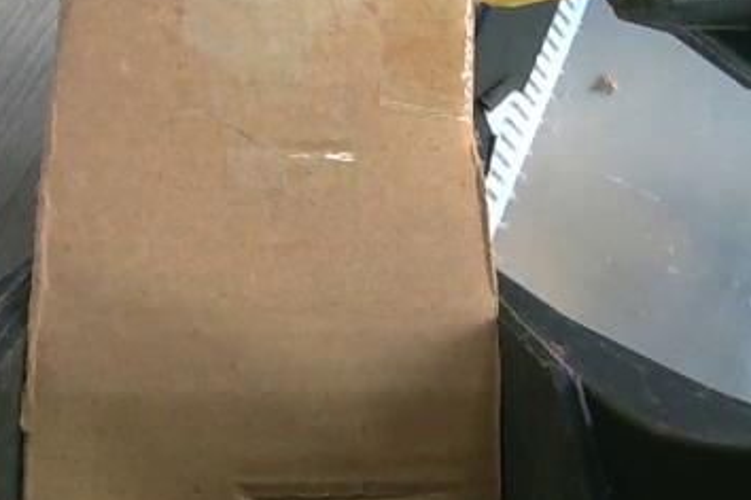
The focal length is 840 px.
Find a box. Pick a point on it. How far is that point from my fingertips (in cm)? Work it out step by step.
Where the fingertips would meet: pixel (261, 261), depth: about 14.9 cm
Box: pixel (262, 403), depth: about 10.4 cm
Forward = object depth - fingertip depth = 10.4 - 14.9 = -4.5 cm
Right of the fingertips: about 0.1 cm
Down from the fingertips: about 1.2 cm
Straight-line distance = sqrt(forward^2 + right^2 + down^2) = sqrt((-4.5)^2 + 0.1^2 + 1.2^2) = 4.7 cm
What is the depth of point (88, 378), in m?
0.103
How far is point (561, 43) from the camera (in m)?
0.510
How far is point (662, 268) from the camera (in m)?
0.553
